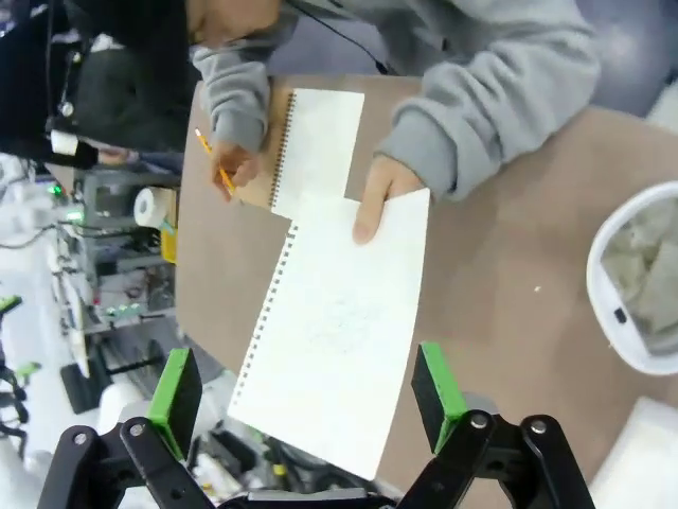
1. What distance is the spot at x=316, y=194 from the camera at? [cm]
57.5 centimetres
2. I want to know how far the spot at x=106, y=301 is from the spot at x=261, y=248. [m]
2.240 metres
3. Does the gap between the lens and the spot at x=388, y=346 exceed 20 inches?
no
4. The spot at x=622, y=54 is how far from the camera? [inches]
34.3 inches
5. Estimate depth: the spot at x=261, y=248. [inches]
26.4 inches
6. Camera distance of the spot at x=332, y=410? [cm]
26.6 centimetres
